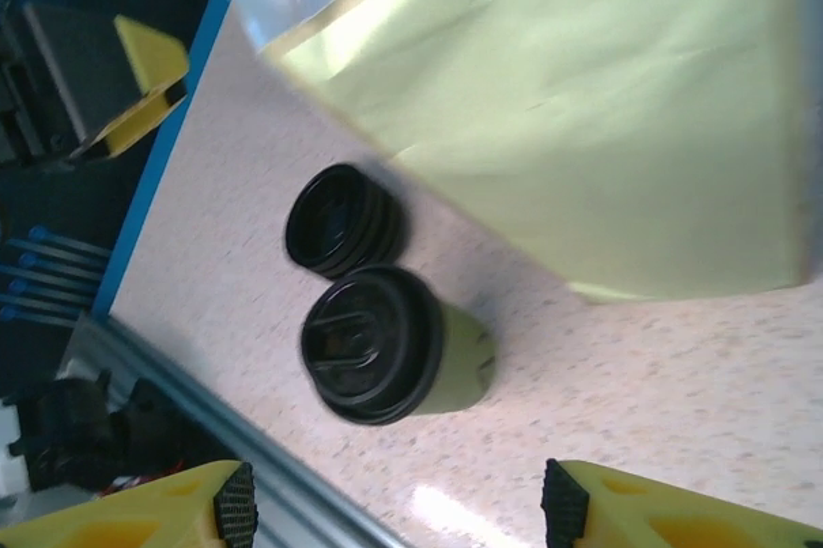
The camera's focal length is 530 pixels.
Along the camera's viewing axis, the takeout coffee located at <367, 344> is 0.28 meters out.
In this image, the takeout coffee located at <367, 344> sits on the gripper's left.
